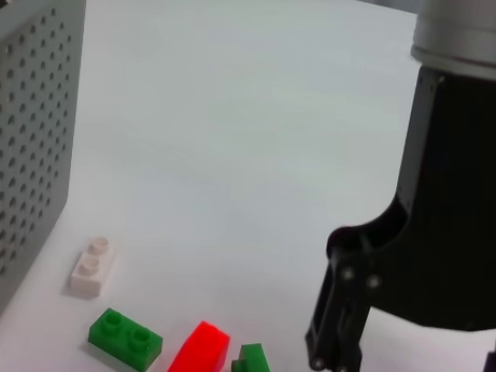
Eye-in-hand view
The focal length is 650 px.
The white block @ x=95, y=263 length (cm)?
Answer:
3.1 centimetres
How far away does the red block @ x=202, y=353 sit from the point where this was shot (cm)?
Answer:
28.9 centimetres
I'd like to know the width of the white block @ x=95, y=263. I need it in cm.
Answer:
1.7 centimetres
